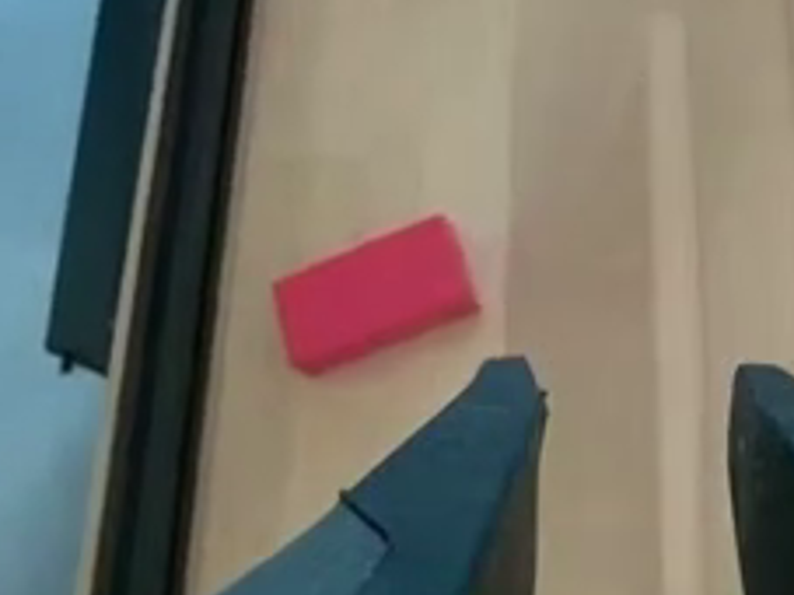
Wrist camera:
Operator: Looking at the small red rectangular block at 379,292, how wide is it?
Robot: 0.032 metres
